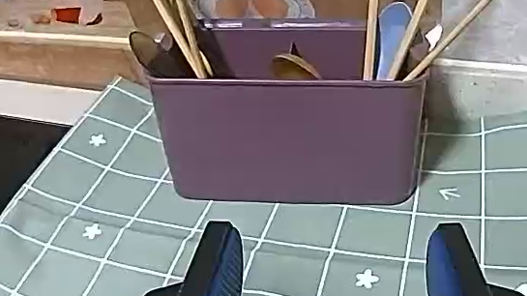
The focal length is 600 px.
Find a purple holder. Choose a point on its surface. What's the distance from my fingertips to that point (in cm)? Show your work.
Where the fingertips would meet: at (339, 248), depth ~ 12.9 cm
Purple holder: at (242, 136), depth ~ 40.1 cm
Forward = object depth - fingertip depth = 40.1 - 12.9 = 27.2 cm
Right of the fingertips ~ -6.4 cm
Down from the fingertips ~ -0.1 cm
Straight-line distance = sqrt(forward**2 + right**2 + down**2) = sqrt(27.2**2 + (-6.4)**2 + (-0.1)**2) = 27.9 cm
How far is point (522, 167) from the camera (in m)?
0.443
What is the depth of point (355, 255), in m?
0.381
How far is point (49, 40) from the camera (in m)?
0.570
